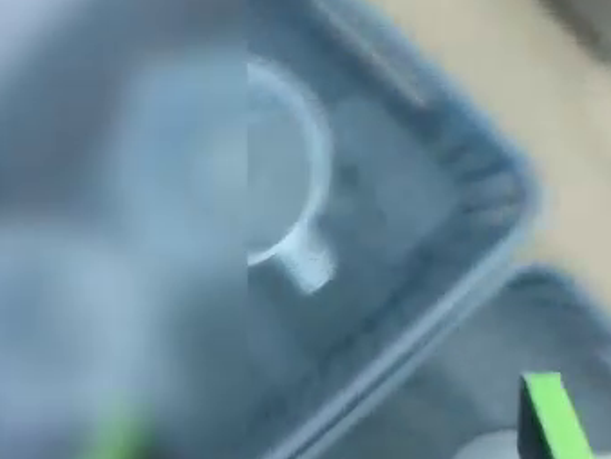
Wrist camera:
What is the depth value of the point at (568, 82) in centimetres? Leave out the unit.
38.1
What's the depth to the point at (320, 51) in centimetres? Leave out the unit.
39.1
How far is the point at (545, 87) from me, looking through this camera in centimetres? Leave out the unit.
38.3
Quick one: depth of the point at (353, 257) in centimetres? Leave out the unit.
38.8
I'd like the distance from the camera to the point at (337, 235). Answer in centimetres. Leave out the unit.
39.0
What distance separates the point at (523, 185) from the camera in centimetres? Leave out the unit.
27.6
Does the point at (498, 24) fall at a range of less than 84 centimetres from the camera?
yes
